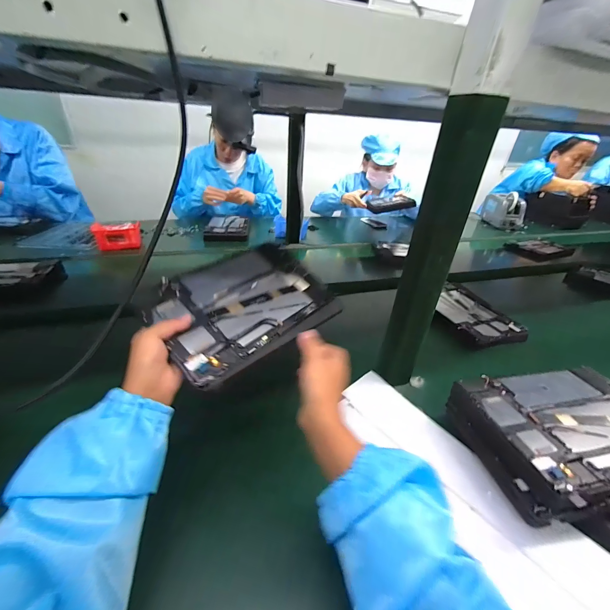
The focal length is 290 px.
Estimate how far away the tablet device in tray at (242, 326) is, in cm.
39.7
